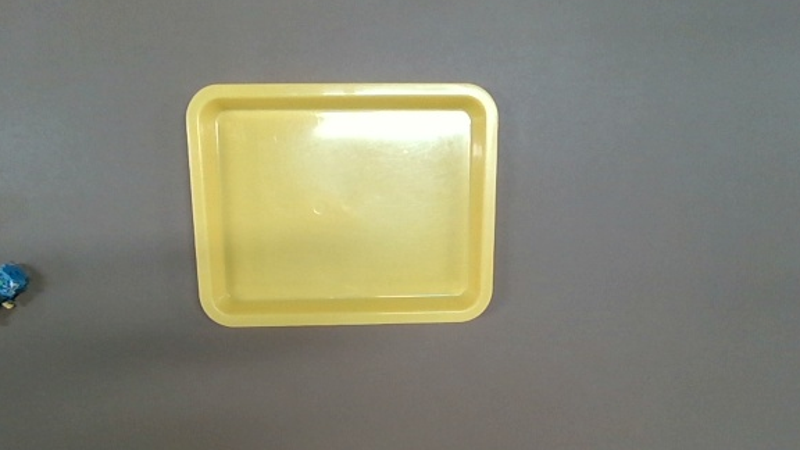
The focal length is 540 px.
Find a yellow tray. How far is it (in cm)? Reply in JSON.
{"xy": [345, 196], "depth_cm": 61.5}
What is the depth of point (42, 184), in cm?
60.0
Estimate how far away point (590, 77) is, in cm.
59.7
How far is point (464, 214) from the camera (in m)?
0.62
